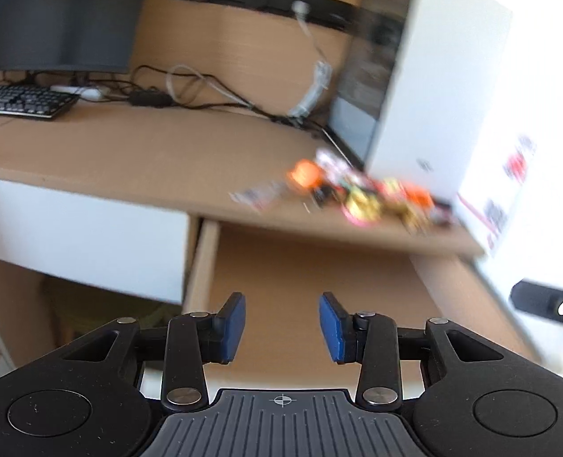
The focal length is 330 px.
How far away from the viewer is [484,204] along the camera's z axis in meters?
0.507

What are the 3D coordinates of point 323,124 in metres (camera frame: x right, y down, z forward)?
(0.121, -0.300, 0.919)

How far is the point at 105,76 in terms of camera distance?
79.4cm

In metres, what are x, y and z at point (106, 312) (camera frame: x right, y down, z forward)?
(-0.485, 0.238, 0.809)

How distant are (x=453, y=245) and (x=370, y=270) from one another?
16.0 cm

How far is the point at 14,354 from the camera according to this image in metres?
0.638

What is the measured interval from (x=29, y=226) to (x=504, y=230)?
0.759m

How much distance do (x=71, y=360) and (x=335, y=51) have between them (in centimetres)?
95.6

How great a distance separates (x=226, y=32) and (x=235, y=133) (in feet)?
1.050

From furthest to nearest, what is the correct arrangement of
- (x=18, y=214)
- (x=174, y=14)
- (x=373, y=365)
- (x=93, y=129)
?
(x=174, y=14) → (x=93, y=129) → (x=18, y=214) → (x=373, y=365)

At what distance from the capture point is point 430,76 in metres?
0.473

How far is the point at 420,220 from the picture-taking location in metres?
0.475

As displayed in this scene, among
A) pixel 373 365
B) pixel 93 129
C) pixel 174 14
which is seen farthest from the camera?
pixel 174 14

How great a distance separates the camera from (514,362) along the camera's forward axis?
6.3 centimetres

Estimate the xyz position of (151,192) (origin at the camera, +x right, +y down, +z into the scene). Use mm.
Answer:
(-167, -45, 402)

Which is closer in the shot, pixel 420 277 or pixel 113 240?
pixel 113 240

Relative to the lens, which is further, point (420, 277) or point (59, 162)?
point (420, 277)

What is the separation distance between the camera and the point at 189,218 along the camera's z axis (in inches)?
16.58

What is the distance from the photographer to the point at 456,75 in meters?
0.474

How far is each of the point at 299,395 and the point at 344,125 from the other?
0.725 meters

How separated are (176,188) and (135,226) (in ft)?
0.251

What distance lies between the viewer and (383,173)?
0.560 metres

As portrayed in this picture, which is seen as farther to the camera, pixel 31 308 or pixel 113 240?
pixel 31 308
